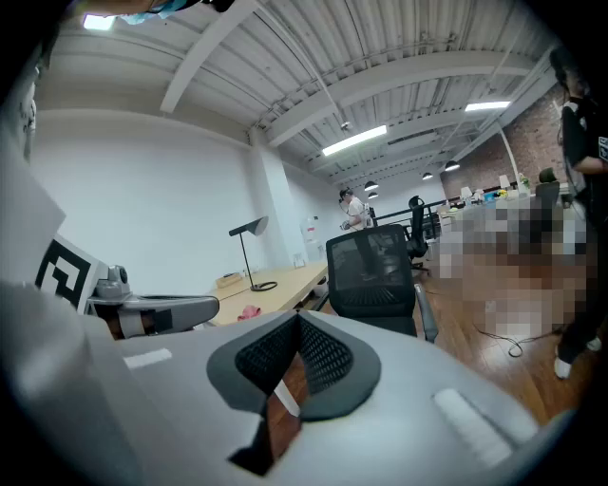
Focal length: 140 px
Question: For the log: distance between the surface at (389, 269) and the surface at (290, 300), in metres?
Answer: 0.55

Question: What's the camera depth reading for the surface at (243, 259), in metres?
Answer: 1.64

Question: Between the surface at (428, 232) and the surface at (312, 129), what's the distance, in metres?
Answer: 3.38

